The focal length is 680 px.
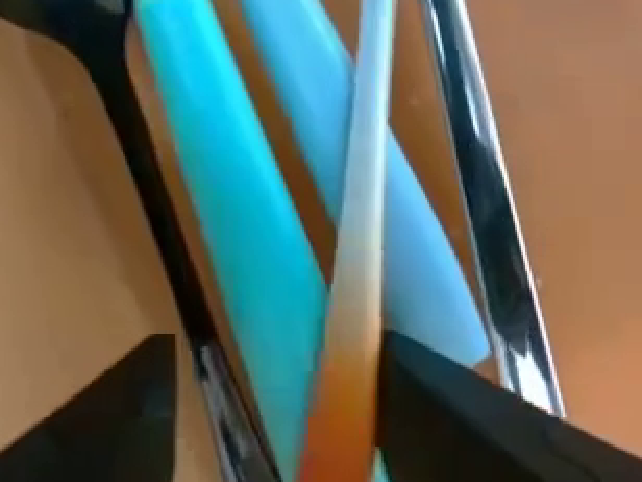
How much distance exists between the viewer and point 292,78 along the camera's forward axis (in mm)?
102

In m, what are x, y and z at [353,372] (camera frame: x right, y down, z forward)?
(0.004, 0.019, 0.100)

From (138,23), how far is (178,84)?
12 millimetres

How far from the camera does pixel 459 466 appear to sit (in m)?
0.078

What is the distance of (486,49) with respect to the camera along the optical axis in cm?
11.6

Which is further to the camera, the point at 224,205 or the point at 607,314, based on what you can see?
the point at 607,314

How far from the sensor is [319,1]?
11.1cm

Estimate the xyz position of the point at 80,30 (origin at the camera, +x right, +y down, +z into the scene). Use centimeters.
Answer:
(-4.1, -3.6, 11.2)

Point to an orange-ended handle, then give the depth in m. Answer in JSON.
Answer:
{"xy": [349, 407], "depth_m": 0.101}

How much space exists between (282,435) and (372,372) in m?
0.020

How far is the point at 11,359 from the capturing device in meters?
0.133

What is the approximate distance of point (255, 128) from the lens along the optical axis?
3.95 inches

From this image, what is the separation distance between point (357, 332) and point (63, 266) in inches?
2.47

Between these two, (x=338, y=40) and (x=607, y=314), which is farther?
(x=607, y=314)

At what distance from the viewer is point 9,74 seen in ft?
0.396

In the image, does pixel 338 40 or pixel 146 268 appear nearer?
pixel 338 40

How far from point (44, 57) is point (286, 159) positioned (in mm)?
50

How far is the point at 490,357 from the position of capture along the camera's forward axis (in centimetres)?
11.9
